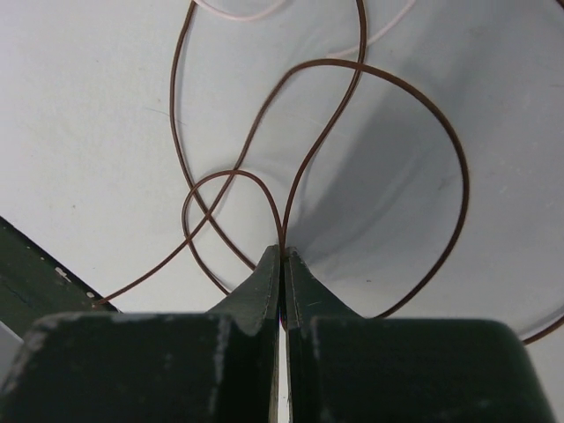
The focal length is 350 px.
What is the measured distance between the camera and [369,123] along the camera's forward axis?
0.386 ft

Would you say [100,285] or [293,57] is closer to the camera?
[293,57]

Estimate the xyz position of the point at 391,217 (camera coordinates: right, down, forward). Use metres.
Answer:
(0.039, 0.001, 0.128)

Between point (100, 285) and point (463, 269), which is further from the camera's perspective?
point (100, 285)

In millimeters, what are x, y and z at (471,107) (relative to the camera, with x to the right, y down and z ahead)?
(57, -32, 104)

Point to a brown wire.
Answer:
(464, 198)

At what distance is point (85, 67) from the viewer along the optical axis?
15.8cm

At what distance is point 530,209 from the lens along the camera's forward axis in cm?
10.8

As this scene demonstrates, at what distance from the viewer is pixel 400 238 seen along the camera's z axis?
0.424 feet

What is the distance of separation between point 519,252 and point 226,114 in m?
0.117

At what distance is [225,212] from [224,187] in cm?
1.3

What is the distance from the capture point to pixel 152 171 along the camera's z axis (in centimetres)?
16.7

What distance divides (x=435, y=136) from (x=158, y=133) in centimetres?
11.7

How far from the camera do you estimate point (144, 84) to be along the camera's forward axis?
0.488ft

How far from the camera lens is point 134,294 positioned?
0.215 meters

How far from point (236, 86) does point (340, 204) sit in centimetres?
6.0

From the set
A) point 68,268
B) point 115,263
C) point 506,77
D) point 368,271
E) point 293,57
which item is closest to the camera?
point 506,77

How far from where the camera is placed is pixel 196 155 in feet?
0.501
